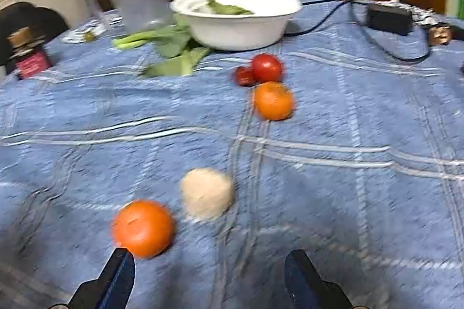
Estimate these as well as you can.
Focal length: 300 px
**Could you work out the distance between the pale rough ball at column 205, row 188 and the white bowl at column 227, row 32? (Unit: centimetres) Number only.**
20.3

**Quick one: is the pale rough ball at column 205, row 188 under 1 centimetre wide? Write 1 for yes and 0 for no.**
0

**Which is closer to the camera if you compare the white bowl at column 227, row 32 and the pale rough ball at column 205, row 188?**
pale rough ball

